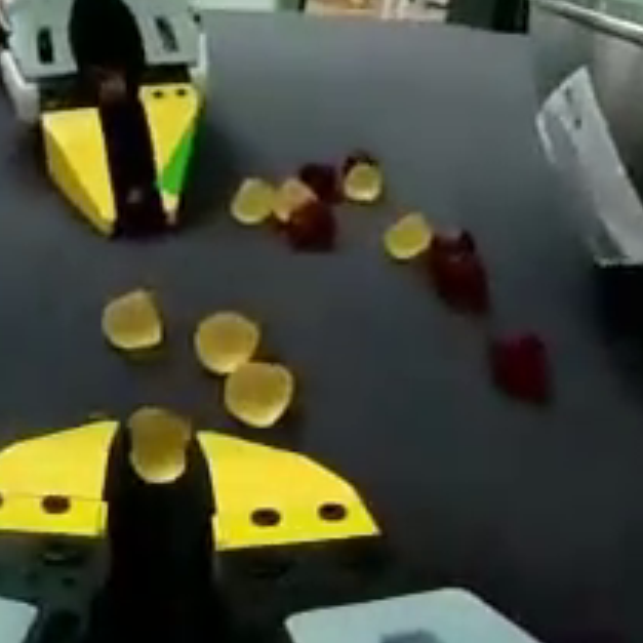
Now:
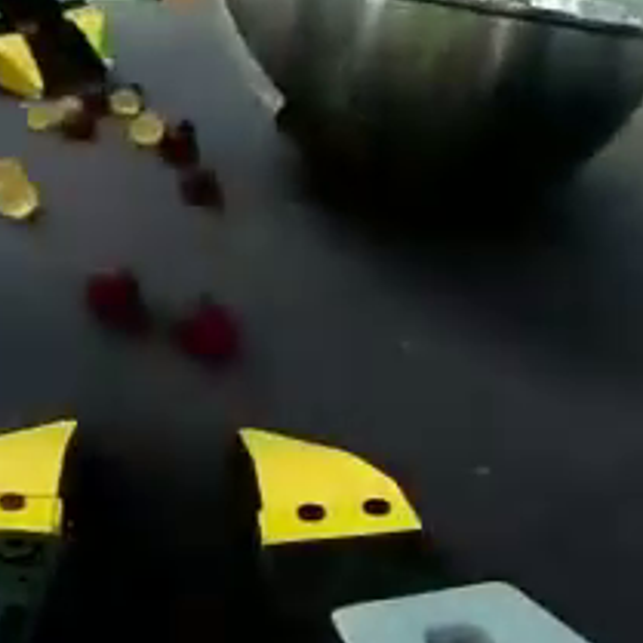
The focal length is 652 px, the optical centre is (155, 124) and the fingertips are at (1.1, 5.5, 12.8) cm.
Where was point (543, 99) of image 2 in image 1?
out of view
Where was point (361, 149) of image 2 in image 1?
out of view
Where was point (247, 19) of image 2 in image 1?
[608, 94]
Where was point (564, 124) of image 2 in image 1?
out of view
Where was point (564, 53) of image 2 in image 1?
out of view
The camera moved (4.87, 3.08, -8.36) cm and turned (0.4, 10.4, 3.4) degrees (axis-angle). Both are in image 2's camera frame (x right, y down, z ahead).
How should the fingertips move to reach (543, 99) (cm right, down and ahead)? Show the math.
Match in image 1: out of view, so can't triangulate
Depth ~ 17.6 cm
Right of the camera ~ 12.0 cm
Down from the camera ~ -0.8 cm
Offset = (right, down, depth) - fingertips = (12.0, -0.8, 17.6) - (1.1, 5.5, 12.8) = (10.9, -6.3, 4.8) cm
Between the fingers? no
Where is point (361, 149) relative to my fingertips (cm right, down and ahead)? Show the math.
Match in image 1: out of view, so can't triangulate
Depth ~ 22.1 cm
Right of the camera ~ 7.2 cm
Down from the camera ~ 0.9 cm
Offset = (right, down, depth) - fingertips = (7.2, 0.9, 22.1) - (1.1, 5.5, 12.8) = (6.1, -4.6, 9.3) cm
Between the fingers? no
